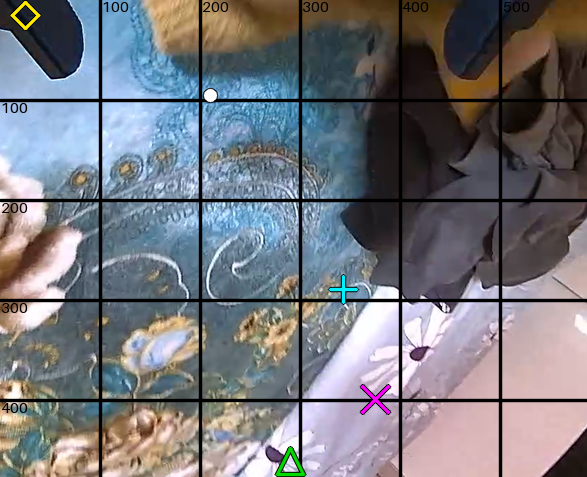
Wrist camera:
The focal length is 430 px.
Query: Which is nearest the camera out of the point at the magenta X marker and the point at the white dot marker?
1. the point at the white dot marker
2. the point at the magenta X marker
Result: 1.
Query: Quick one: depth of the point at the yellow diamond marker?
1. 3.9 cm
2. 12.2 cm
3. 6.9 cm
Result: 3.
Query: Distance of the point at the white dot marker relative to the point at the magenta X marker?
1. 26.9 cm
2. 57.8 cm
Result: 2.
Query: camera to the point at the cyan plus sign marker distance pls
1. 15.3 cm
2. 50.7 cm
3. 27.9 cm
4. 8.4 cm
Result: 2.
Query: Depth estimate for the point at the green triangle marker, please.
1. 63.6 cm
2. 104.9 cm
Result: 1.
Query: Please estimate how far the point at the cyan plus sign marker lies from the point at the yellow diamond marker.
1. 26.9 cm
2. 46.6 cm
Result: 2.
